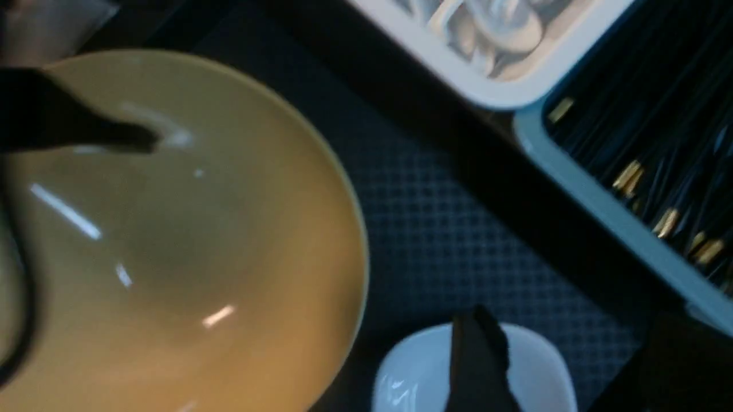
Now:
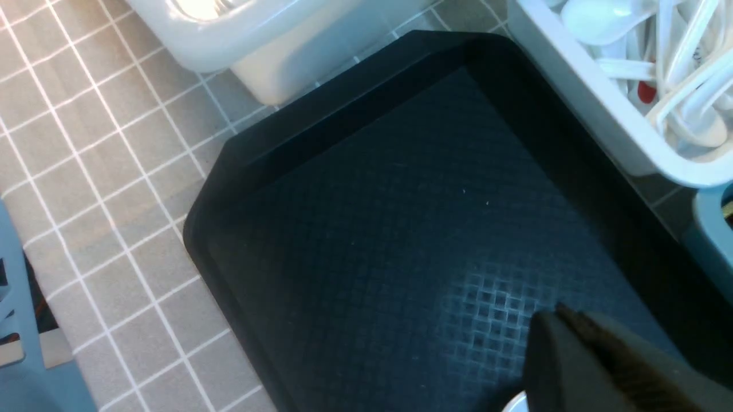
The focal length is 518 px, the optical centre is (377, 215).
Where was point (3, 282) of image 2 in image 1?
out of view
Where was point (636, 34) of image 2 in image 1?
out of view
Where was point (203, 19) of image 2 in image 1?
out of view
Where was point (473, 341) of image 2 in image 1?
hidden
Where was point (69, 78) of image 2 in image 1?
out of view
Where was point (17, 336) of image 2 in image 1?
out of view
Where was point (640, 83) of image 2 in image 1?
out of view
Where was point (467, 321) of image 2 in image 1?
hidden
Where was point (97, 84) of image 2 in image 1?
out of view
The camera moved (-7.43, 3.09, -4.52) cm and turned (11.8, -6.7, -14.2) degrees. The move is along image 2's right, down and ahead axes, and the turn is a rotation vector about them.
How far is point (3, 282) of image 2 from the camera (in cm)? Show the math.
Same point in image 1: out of view, so can't triangulate
Estimated depth ≈ 50.1 cm
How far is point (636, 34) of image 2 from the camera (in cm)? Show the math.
Same point in image 1: out of view, so can't triangulate
Estimated depth ≈ 38.6 cm
